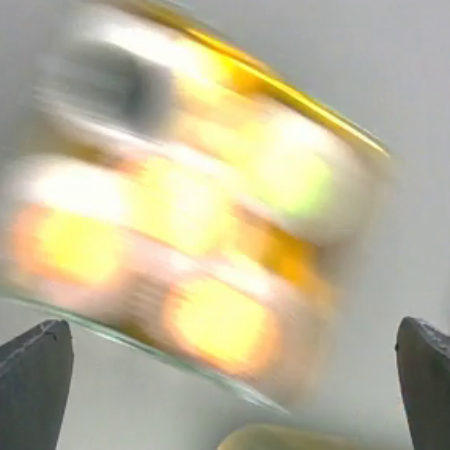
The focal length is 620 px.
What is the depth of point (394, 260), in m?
0.442
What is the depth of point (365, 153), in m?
0.437
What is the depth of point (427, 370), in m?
0.128
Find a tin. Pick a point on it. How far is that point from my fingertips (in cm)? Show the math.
Where the fingertips would meet: pixel (232, 335), depth ≈ 14.9 cm
Tin: pixel (173, 255), depth ≈ 34.0 cm
Ahead = object depth − fingertip depth = 34.0 − 14.9 = 19.1 cm
Right of the fingertips ≈ -3.1 cm
Down from the fingertips ≈ -1.9 cm
Total distance = √(ahead² + right² + down²) = √(19.1² + (-3.1)² + (-1.9)²) = 19.4 cm
